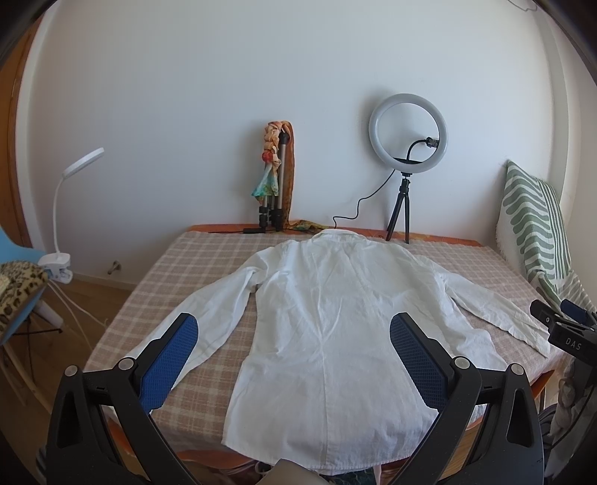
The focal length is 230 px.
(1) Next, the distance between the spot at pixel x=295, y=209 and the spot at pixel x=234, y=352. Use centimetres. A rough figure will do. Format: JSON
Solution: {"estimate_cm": 53}
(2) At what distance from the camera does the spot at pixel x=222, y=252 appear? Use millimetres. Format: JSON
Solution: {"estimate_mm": 583}
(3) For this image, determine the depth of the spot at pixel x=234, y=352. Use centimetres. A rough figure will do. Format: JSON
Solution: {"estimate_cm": 32}
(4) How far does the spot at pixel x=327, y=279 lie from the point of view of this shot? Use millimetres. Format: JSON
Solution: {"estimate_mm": 480}
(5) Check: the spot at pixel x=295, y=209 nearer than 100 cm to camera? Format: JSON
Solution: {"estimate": true}
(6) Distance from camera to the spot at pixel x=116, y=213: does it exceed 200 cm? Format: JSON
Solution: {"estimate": false}
